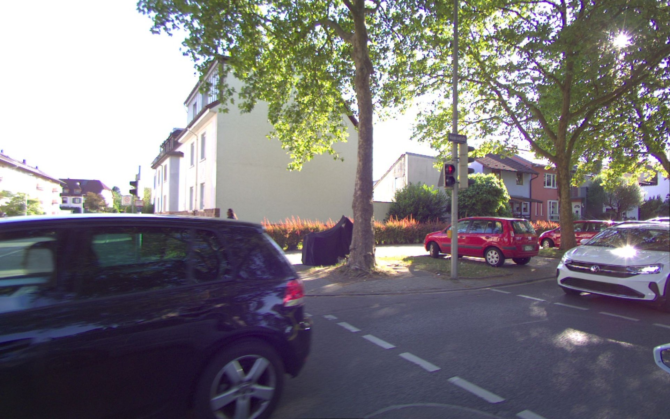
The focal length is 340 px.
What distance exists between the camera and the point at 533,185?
3478 cm

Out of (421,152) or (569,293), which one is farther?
(421,152)

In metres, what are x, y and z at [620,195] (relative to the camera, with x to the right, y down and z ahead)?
(25.97, -1.47, 31.51)

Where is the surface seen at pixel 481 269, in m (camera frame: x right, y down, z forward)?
(3.75, 1.44, 8.98)

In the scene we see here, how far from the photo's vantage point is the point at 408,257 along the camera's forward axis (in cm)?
1097

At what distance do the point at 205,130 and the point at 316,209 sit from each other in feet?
26.8

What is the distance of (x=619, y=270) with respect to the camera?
5.94 m

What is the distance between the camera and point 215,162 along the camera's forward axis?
18.8 metres

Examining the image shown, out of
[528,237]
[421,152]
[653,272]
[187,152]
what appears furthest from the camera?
[421,152]

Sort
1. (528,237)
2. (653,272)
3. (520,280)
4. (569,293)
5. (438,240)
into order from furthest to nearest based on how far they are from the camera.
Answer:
(438,240), (528,237), (520,280), (569,293), (653,272)

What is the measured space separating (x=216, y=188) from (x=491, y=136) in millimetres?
14788

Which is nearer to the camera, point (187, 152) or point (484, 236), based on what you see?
point (484, 236)

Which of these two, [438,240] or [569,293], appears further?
[438,240]

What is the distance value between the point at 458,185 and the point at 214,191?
14099 mm

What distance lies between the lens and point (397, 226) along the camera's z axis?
58.8 ft

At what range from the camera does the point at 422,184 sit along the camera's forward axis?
24911 millimetres

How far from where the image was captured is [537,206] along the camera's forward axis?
35.3m

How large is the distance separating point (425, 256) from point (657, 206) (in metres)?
44.0

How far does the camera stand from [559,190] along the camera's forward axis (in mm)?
14038

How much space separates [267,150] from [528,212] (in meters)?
27.6

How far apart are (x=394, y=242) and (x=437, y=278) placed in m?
8.25

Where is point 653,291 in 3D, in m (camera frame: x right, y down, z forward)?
(5.31, 1.27, 5.78)

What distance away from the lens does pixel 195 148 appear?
22676mm
